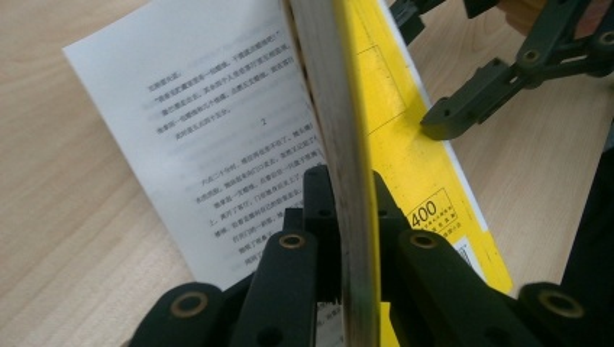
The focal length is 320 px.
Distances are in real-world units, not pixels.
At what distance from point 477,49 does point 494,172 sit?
11.5 centimetres

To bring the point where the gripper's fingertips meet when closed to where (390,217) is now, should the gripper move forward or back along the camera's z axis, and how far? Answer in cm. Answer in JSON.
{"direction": "back", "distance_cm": 3.6}

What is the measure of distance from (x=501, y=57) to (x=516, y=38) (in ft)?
0.111

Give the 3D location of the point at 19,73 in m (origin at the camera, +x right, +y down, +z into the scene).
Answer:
(-0.172, -0.060, 0.187)

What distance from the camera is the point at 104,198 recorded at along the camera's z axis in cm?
17.3

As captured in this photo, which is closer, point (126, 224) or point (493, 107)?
point (493, 107)

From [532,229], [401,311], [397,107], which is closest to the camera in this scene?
[401,311]

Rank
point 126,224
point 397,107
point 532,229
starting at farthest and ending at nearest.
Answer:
point 532,229, point 126,224, point 397,107

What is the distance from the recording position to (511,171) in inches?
9.30

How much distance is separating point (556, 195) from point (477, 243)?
0.455ft

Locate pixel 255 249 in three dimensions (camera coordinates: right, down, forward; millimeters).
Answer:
(-26, 38, 155)

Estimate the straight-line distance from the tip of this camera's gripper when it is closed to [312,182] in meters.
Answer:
0.017

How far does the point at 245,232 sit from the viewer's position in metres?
0.158

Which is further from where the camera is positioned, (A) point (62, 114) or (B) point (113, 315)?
(A) point (62, 114)

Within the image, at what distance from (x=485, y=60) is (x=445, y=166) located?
0.178 m

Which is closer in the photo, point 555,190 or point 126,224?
point 126,224

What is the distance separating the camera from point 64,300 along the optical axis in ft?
0.507

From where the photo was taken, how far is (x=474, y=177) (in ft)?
0.746

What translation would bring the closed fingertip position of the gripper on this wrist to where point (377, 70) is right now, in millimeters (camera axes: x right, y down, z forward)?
(21, -53, 24)

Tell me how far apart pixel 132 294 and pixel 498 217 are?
23.5cm

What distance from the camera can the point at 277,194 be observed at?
163 mm

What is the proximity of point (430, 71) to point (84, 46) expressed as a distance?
0.756 feet

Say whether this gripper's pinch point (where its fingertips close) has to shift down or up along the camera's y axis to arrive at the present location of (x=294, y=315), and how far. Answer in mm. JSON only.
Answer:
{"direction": "down", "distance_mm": 16}

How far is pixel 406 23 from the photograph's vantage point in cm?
16.5

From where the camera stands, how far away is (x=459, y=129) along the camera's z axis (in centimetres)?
14.3

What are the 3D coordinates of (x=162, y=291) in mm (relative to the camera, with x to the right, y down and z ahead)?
(-76, 62, 164)

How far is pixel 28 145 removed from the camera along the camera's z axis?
17.4cm
